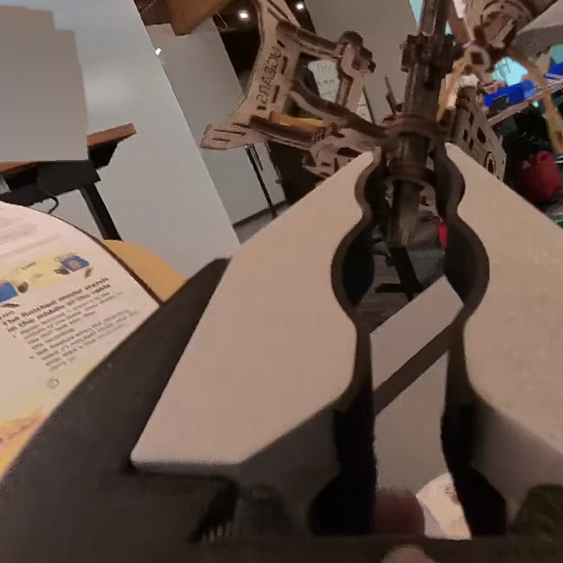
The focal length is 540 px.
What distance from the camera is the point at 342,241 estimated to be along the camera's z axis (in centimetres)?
9.9

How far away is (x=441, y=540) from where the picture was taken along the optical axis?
0.178ft

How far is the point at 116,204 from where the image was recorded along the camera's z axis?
4812 mm

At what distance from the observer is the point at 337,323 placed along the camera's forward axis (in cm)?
8.3

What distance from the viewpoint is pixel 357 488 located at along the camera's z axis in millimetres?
436

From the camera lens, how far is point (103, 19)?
475.2 centimetres

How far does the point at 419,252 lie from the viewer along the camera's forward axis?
3639mm

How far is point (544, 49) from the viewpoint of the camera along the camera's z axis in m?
0.142

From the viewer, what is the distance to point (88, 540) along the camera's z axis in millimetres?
67
